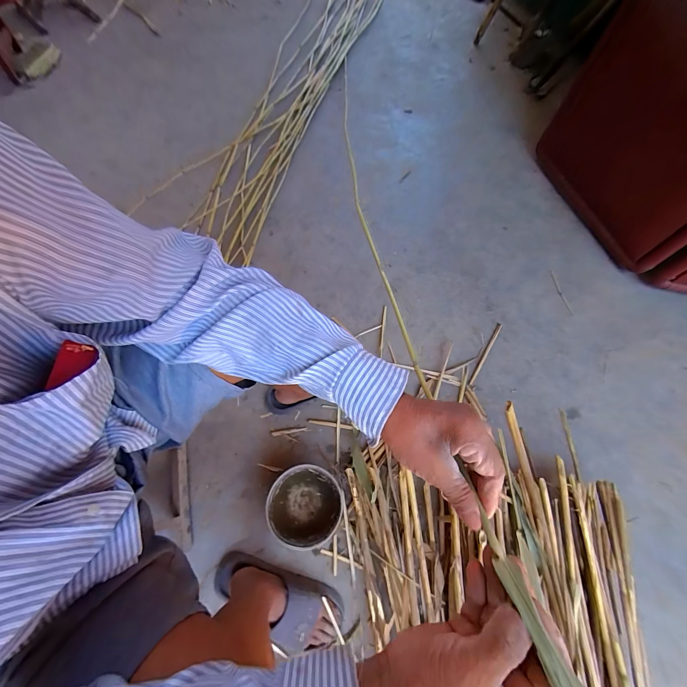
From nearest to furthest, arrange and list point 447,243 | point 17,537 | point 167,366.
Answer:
point 17,537, point 167,366, point 447,243

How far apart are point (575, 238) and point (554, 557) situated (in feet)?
3.572

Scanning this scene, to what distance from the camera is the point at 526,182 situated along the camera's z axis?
1231 mm

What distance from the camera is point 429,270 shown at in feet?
3.455

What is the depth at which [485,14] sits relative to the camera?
5.316 feet

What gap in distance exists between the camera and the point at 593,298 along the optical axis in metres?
1.014

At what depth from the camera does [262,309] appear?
0.298 metres

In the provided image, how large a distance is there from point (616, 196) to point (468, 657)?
4.854 feet

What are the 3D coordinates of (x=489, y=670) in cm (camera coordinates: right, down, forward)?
(8.8, 19.8, 17.9)

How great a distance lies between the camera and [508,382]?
34.42 inches

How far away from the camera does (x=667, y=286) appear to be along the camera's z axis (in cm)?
100.7

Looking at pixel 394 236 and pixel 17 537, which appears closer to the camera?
pixel 17 537

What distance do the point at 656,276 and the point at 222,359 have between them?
4.509ft

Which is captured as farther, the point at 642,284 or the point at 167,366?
the point at 642,284

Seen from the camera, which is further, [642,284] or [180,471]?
[642,284]

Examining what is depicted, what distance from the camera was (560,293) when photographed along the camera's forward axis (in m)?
1.023

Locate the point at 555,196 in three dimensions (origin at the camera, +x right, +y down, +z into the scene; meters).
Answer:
(0.874, -0.604, 1.247)

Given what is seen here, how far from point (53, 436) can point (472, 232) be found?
121.9cm

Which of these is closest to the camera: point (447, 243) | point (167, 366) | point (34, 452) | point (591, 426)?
point (34, 452)

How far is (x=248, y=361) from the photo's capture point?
0.320 m

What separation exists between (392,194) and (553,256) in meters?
0.642

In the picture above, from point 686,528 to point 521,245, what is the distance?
93.4 centimetres

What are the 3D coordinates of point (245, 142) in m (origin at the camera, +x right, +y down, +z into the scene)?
(-0.382, -0.782, 1.217)
